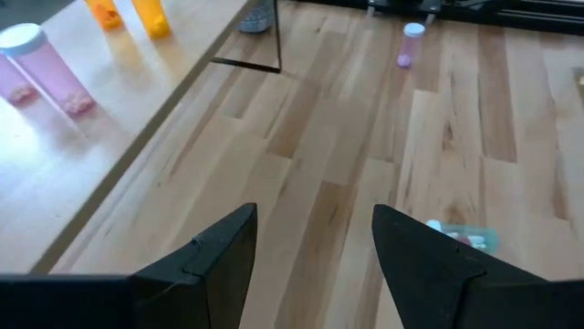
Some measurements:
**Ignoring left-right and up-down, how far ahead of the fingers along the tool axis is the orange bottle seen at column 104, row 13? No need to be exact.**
about 22 centimeters

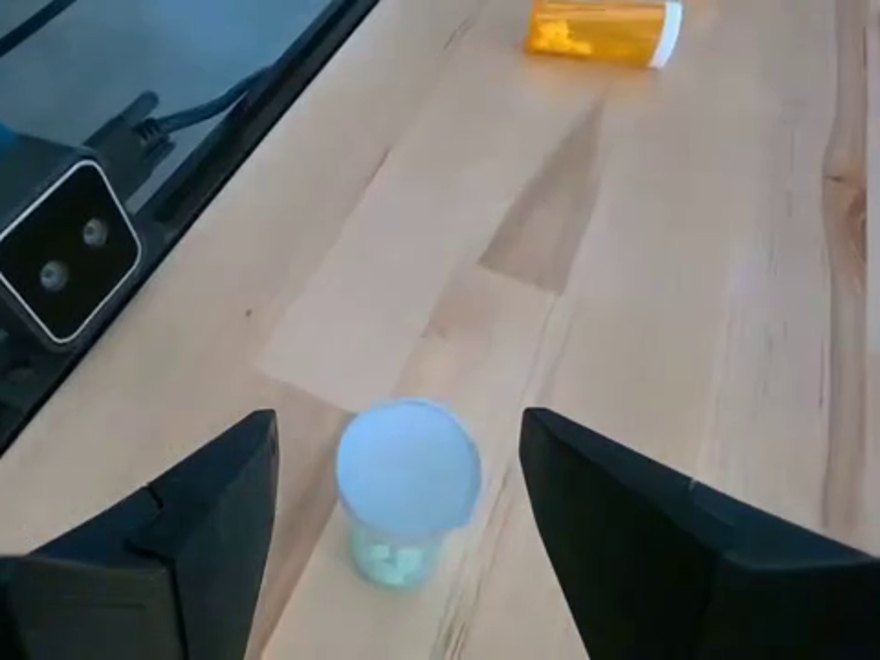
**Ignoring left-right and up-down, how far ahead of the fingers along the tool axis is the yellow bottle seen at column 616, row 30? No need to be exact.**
about 20 centimeters

